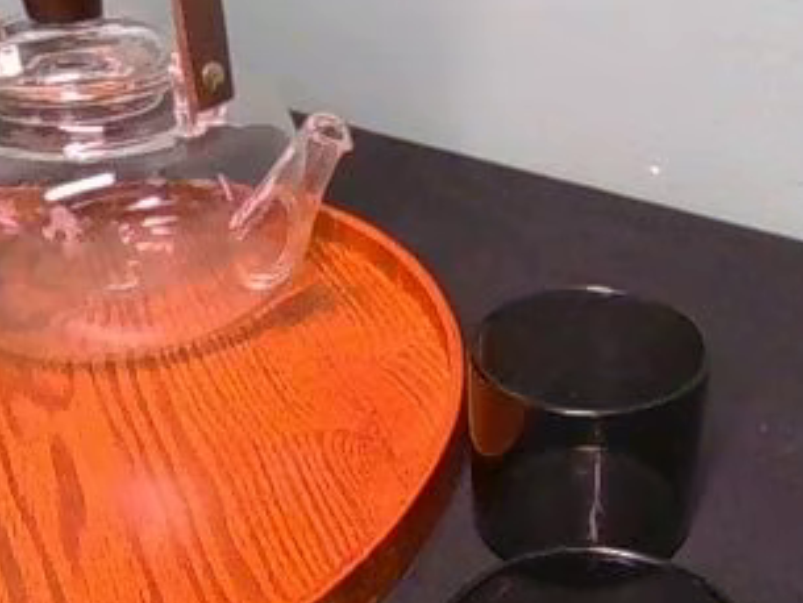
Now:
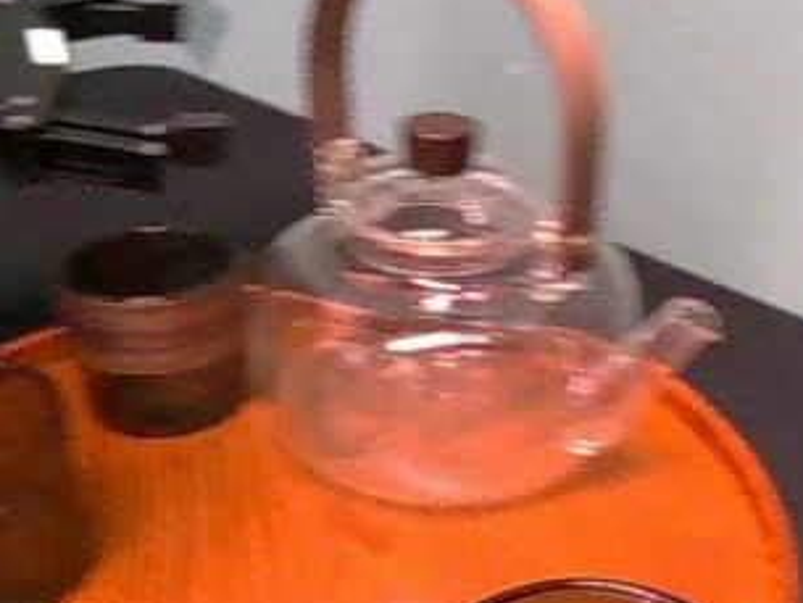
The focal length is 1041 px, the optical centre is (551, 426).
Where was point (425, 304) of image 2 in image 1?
[71, 152]
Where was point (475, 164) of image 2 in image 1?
[107, 14]
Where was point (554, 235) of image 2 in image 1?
[181, 66]
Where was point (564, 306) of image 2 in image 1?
[212, 140]
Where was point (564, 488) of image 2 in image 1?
[250, 329]
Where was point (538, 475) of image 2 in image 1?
[216, 315]
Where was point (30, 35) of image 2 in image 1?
out of view
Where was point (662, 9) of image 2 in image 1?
out of view
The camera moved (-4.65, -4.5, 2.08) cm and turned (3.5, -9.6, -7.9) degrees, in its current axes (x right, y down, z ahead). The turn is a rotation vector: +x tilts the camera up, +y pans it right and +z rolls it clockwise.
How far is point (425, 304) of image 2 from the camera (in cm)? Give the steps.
In image 1: (71, 152)
Lens distortion: small
Corrected for the turn = (71, 152) rotated by (-3.5, 9.6, 7.9) degrees = (308, 185)
Disparity in y = 185 − 304 = -119 px
Pixels from centre = 185 − 426 = -241 px
Depth = (focal length × move down − pixels from centre × move ahead) / disparity = (1041 × (-4.5) − (-241) × 2.08) / (-119) = (-4684.5 − (-501.28)) / (-119) = -4183.22 / (-119) = 35.2 cm
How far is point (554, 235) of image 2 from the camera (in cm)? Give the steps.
In image 1: (181, 66)
Lens distortion: small
Corrected for the turn = (181, 66) rotated by (-3.5, 9.6, 7.9) degrees = (418, 116)
Disparity in x = 418 − 554 = -136 px
Pixels from centre = 418 − 551 = -133 px
Depth = (focal length × move right − pixels from centre × move ahead) / disparity = (1041 × (-4.65) − (-133) × 2.08) / (-136) = (-4840.65 − (-276.64)) / (-136) = -4564.01 / (-136) = 33.6 cm
